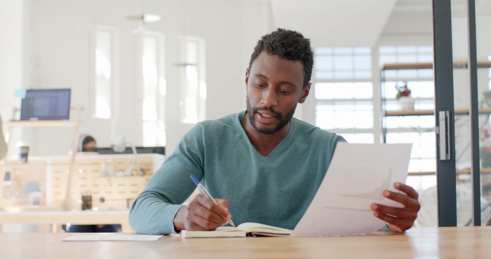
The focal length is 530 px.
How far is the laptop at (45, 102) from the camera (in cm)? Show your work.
Edges: (21, 104), (70, 104)
Real span ≈ 31.2 cm
Span in pixels = 70 - 21 = 49 px
Distance = focal length · real span / span in pixels = 530 · 31.2 / 49 = 337.5 cm
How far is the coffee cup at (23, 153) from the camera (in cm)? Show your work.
Edges: (22, 141), (25, 163)
Real span ≈ 13.8 cm
Span in pixels = √((25 - 22)² + (163 - 141)²) = 22 px
Distance = focal length · real span / span in pixels = 530 · 13.8 / 22 = 332.5 cm
